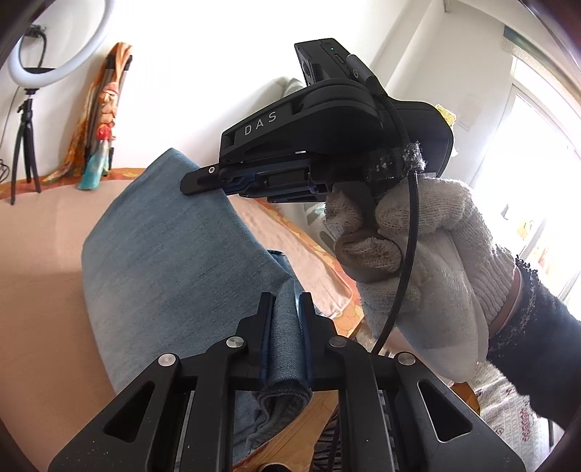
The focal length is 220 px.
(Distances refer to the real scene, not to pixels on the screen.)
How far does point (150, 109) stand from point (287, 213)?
0.535 metres

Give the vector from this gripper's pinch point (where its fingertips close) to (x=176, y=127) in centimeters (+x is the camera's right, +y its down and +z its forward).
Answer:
(-33.1, -37.2, 41.6)

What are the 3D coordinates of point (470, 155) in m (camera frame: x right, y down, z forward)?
(1.246, -0.580, 1.047)

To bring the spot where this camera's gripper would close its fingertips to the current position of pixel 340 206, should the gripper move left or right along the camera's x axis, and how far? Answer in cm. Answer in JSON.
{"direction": "right", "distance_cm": 3.0}

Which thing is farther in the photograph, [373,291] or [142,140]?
[142,140]

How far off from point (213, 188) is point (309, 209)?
0.528m

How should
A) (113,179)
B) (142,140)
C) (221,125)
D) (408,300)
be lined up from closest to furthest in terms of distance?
(408,300) → (113,179) → (142,140) → (221,125)

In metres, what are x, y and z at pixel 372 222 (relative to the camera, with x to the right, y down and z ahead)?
(0.046, -0.010, 0.113)

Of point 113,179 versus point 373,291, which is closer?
point 373,291

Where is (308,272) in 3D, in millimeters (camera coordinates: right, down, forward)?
(49, 71, 491)

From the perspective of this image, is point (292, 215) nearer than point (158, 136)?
No

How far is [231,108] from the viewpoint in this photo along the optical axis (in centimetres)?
63.6

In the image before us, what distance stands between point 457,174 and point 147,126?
5.497ft

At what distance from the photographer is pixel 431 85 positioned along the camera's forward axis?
107.3cm

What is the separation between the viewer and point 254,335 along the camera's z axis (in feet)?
0.277

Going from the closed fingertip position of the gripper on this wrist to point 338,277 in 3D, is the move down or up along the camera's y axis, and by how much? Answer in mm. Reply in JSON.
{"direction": "down", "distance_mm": 55}

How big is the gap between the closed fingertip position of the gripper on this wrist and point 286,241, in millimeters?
429

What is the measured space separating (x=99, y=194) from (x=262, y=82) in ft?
2.054

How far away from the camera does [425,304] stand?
0.329 ft

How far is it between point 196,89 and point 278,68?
322 mm

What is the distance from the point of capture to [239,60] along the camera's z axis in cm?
51.9

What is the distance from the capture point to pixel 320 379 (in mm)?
62

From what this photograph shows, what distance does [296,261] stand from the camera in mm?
507

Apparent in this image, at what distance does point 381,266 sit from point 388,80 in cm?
151.7

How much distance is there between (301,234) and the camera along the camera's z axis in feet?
2.095

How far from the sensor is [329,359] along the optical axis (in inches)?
2.77

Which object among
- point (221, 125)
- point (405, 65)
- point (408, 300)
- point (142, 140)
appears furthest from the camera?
point (405, 65)
